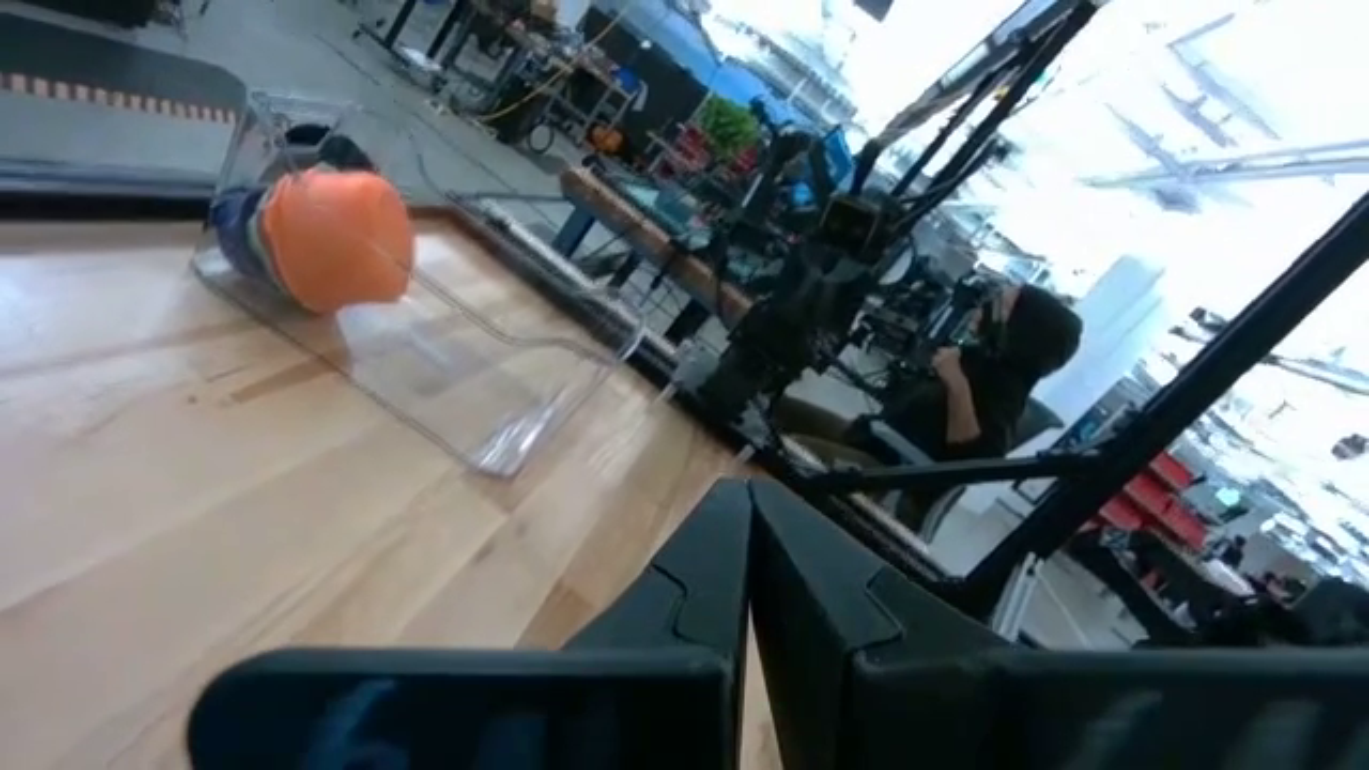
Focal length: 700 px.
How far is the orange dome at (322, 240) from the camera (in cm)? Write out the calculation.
Real span ~ 8.6 cm
Opposite edges: (264, 240), (413, 240)
Span in the image = 413 - 264 = 149 px
Distance = focal length * real span / span in the image = 700 * 8.6 / 149 = 40.4 cm
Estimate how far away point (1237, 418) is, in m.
4.734
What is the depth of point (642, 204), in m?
1.925
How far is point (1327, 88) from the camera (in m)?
3.065
